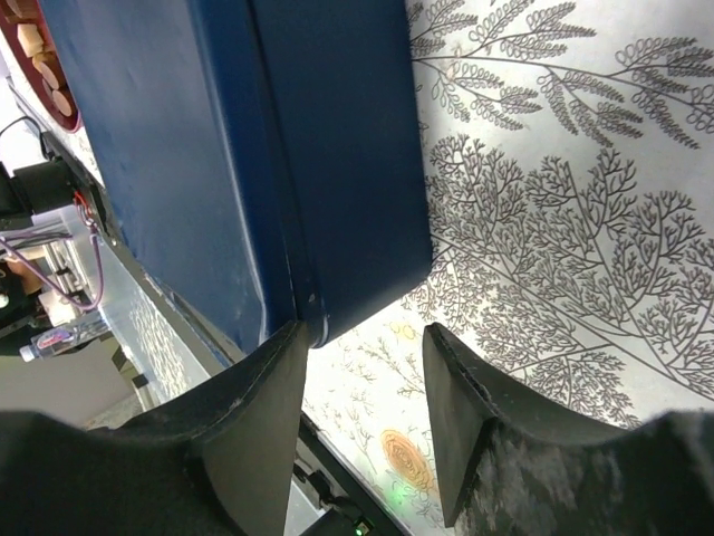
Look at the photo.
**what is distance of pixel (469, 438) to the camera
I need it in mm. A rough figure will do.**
It's roughly 81 mm from the lens.

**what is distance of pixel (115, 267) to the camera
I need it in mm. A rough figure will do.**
It's roughly 707 mm from the lens.

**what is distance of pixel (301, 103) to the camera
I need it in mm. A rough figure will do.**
It's roughly 132 mm from the lens.

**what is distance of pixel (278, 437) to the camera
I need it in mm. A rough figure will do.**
It's roughly 102 mm from the lens.

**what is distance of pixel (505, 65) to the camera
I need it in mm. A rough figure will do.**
It's roughly 131 mm from the lens.

